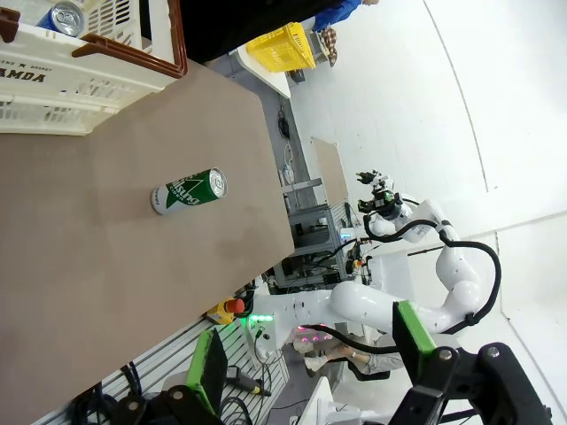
Q: How wide does the hand have to open to take the can at (205, 186)?
[A] 3 centimeters
[B] 5 centimeters
A: [B] 5 centimeters
Q: For this image, determine the depth of the can at (205, 186).
[A] 17 centimeters
[B] 10 centimeters
[C] 49 centimeters
[D] 29 centimeters
A: [C] 49 centimeters
Q: Checking: how far is the basket at (282, 49) from my camera right now?
[A] 241 centimeters
[B] 510 centimeters
[C] 114 centimeters
A: [C] 114 centimeters
